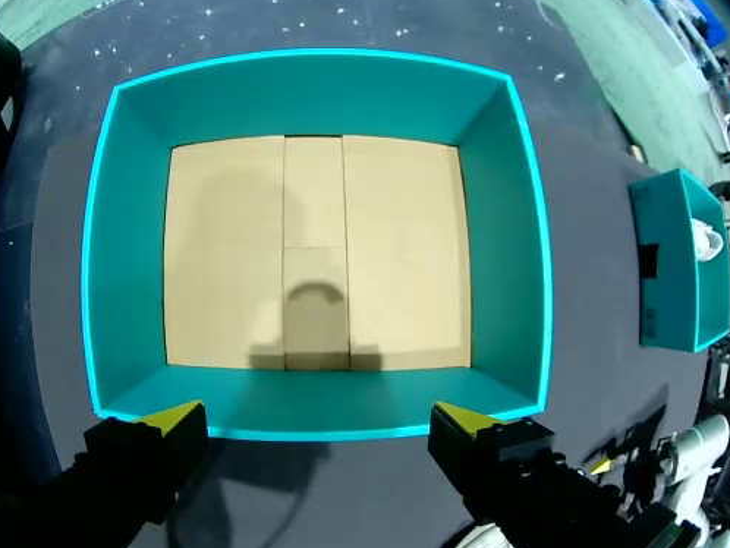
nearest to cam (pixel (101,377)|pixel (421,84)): pixel (101,377)
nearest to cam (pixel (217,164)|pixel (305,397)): pixel (305,397)
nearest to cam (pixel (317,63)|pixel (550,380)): pixel (317,63)
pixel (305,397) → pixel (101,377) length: 178 millimeters
